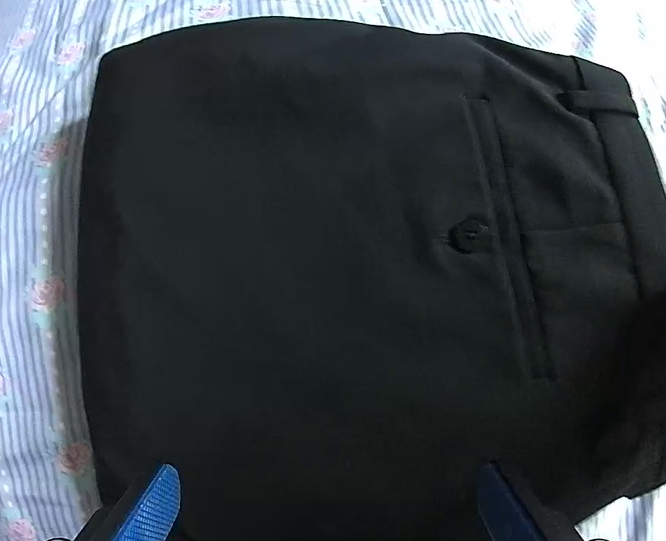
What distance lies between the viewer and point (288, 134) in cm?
20.2

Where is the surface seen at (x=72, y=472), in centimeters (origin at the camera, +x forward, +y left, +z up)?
(18.3, 14.6, -10.5)

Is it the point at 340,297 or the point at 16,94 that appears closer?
the point at 340,297

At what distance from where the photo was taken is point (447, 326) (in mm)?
186

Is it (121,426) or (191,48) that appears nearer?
(121,426)

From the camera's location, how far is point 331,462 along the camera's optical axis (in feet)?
0.548

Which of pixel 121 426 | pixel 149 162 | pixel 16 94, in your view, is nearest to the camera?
pixel 121 426

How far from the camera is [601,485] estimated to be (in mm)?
170

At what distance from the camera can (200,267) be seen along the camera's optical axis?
18.0 centimetres

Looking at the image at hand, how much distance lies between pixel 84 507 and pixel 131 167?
184mm

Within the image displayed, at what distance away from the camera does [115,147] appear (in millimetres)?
193

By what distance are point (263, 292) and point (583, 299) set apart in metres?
0.162

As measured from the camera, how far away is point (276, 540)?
155mm

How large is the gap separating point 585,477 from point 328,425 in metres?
0.139

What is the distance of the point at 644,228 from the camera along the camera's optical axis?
20.9 cm

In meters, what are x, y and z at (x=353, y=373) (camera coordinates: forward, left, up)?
(0.177, -0.009, -0.044)

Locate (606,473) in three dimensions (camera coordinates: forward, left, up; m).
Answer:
(0.171, -0.146, -0.099)

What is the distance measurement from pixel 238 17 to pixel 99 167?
5.93 inches

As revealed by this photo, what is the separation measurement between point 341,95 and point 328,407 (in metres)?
0.155

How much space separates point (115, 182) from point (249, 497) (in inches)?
6.33

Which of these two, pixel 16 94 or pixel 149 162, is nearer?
pixel 149 162

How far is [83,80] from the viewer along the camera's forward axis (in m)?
0.236

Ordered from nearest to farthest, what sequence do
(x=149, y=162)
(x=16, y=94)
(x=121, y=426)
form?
(x=121, y=426), (x=149, y=162), (x=16, y=94)
